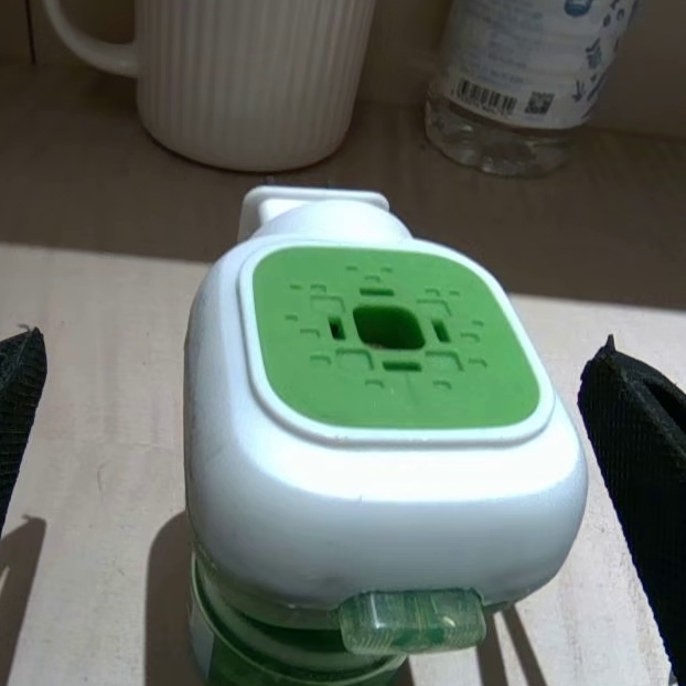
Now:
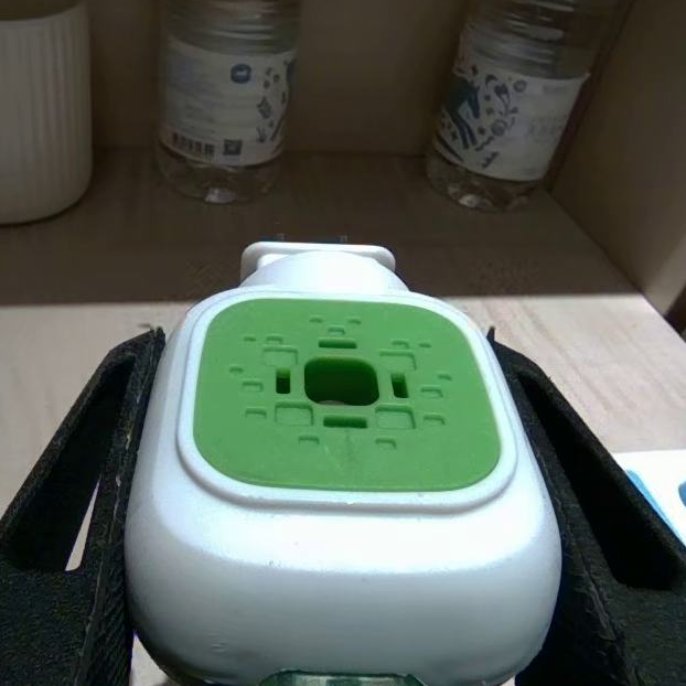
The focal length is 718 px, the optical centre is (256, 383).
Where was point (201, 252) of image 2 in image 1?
[479, 228]
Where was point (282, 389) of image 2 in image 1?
moved
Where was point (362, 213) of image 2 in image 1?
[677, 206]
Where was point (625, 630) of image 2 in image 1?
on the gripper
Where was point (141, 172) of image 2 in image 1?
[400, 130]
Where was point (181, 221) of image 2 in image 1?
[454, 191]
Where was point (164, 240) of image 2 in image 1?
[438, 212]
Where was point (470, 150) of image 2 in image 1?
out of view
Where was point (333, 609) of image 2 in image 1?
moved
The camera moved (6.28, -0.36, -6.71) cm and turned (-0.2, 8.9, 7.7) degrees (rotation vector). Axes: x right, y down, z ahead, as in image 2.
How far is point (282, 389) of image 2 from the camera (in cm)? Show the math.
Match in image 1: it moved, so can't triangulate
Estimated depth ≈ 9.0 cm
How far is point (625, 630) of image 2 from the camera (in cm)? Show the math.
Match in image 1: it moves with the camera, so can't triangulate
Estimated depth ≈ 7.1 cm
